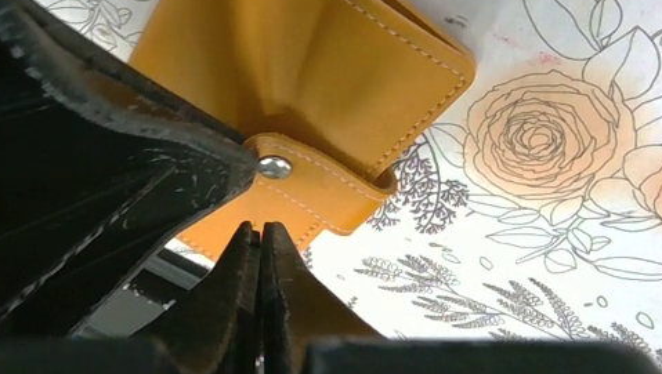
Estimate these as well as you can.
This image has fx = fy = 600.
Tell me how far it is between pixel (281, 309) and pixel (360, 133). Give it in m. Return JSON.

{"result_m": 0.071}

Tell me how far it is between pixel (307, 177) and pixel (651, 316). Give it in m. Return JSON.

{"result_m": 0.110}

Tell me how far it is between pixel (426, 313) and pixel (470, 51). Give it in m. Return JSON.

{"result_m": 0.097}

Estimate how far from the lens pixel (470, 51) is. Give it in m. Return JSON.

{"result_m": 0.151}

